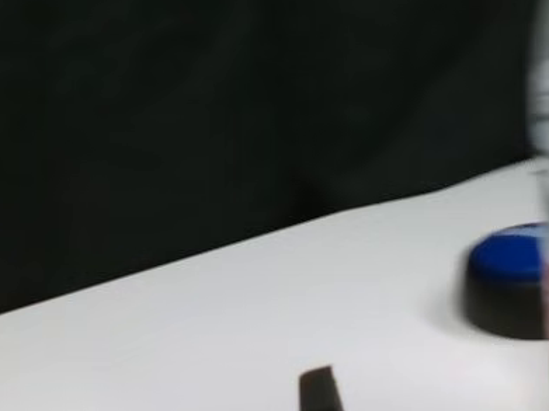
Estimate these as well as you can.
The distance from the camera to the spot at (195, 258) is 618 mm.
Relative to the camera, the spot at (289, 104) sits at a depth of 637 mm.
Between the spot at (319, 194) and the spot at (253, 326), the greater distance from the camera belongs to the spot at (319, 194).
